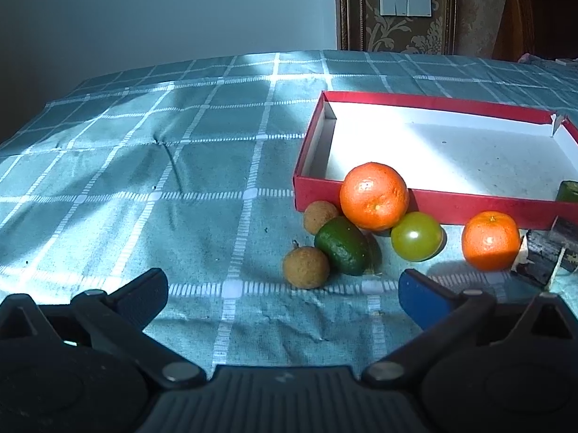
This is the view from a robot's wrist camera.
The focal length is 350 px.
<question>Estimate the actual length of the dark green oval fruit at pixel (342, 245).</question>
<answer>Approx. 4.4 cm.</answer>
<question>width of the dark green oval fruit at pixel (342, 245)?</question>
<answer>Approx. 3.0 cm.</answer>
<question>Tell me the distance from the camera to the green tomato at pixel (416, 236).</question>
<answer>Approx. 21.4 cm.</answer>
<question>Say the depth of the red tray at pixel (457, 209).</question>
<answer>Approx. 23.8 cm.</answer>
